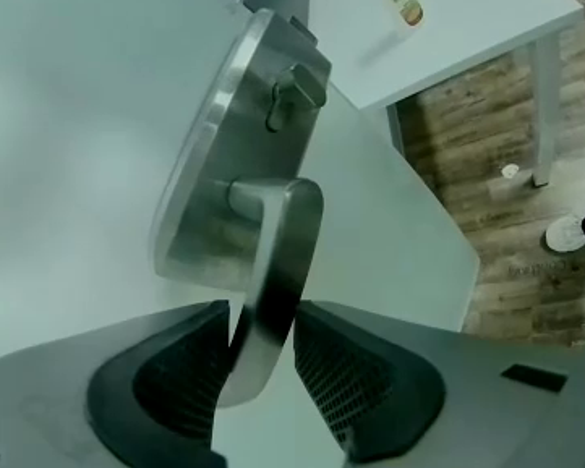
From the camera's viewpoint, the closer of the spot at (464,156) and the spot at (360,52) is the spot at (360,52).
In this image, the depth of the spot at (417,161) is roughly 106.8cm.
In the real scene, the spot at (410,8) and the spot at (417,161) are separated by 83.5cm, point to point.
The range from the camera to the spot at (410,8) is 31.7cm.
Measured point to point, the spot at (360,52) and the spot at (451,175) are 72.9cm apart.
The z-distance from the camera to the spot at (358,65) is 47.0cm.
